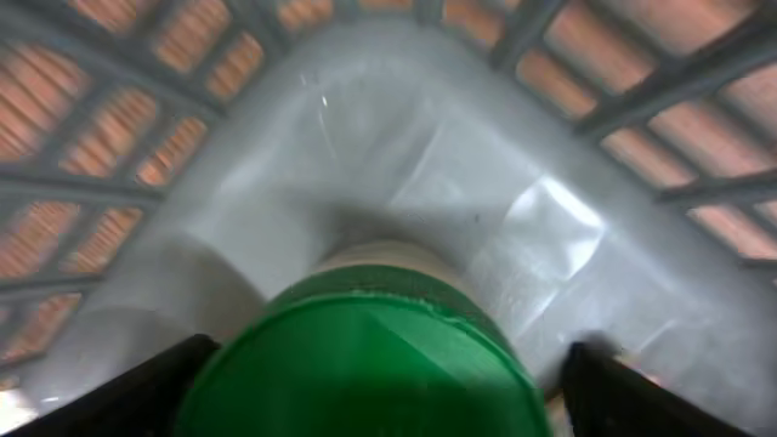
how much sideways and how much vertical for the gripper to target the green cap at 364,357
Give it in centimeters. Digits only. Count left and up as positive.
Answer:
(0.3, 2.5)
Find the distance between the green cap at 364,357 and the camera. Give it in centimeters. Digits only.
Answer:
6.3
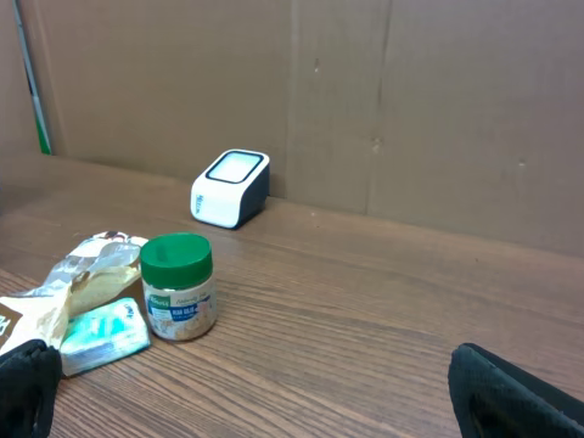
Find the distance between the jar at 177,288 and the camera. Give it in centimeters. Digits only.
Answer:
34.7
